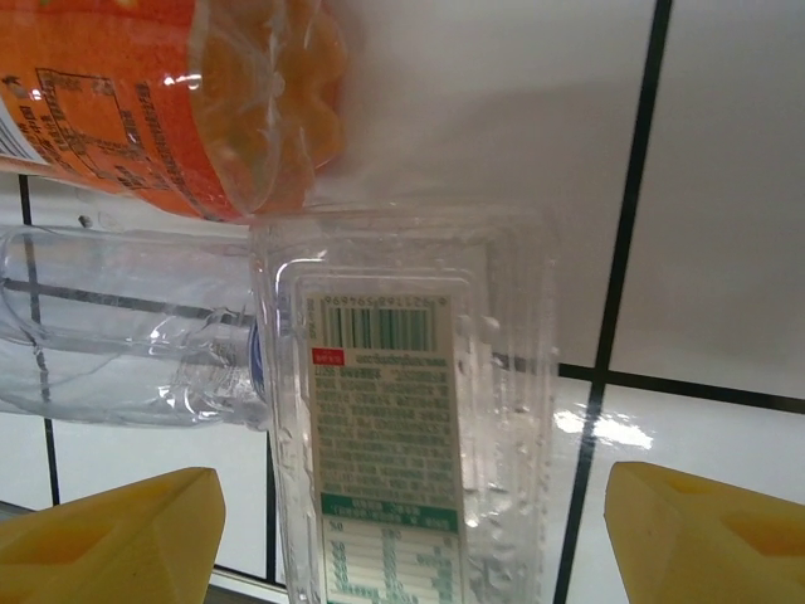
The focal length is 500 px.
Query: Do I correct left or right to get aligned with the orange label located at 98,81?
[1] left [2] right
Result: 1
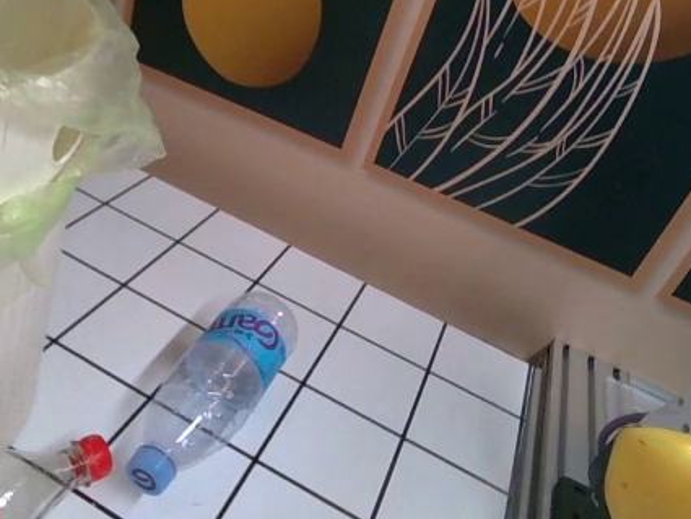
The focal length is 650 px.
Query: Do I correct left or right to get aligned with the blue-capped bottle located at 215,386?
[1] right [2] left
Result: 2
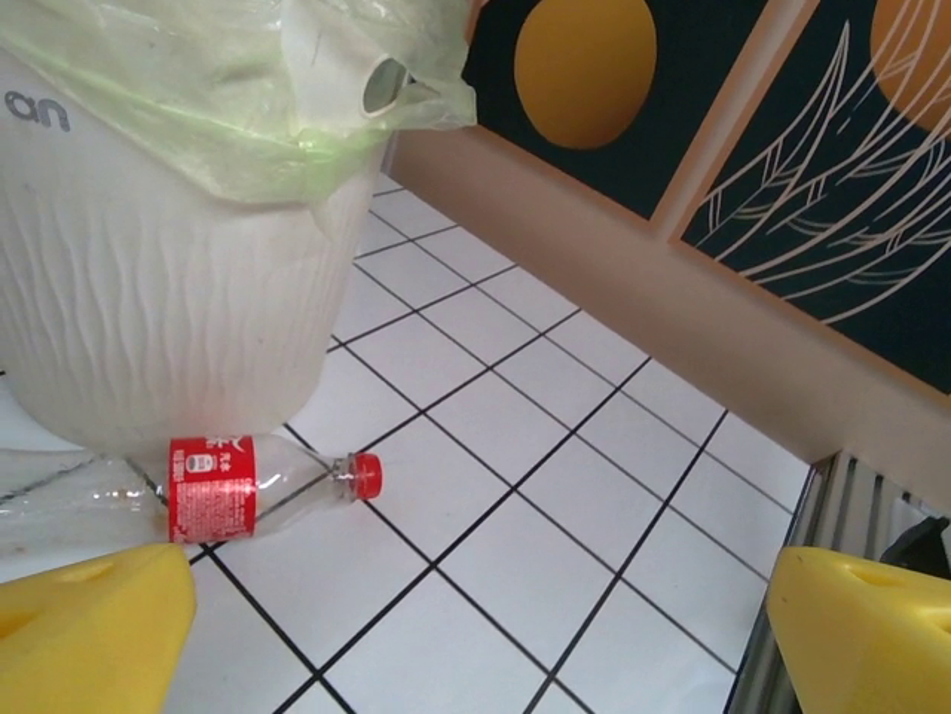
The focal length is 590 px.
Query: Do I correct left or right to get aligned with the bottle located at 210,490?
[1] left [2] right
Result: 1
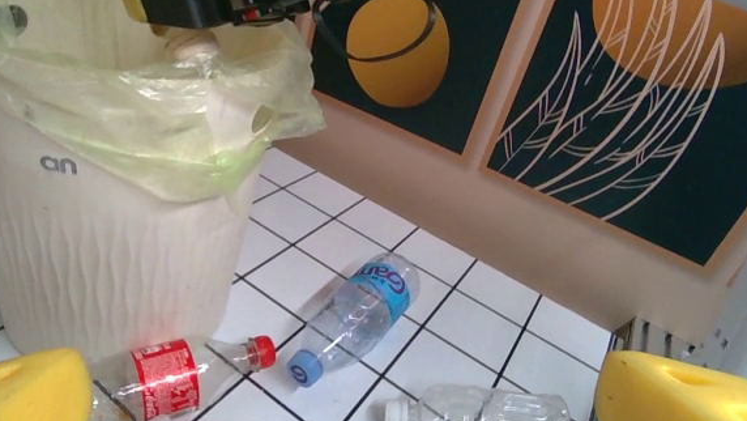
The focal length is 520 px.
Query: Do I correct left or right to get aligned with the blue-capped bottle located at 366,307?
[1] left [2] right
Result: 2
